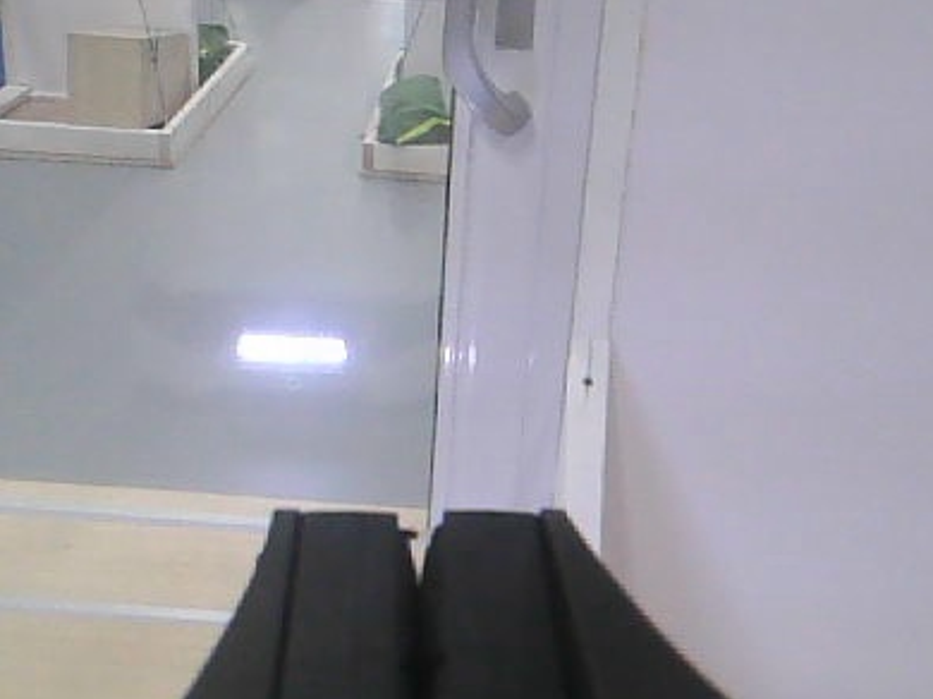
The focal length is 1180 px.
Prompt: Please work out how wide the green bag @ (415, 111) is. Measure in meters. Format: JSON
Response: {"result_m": 0.054}

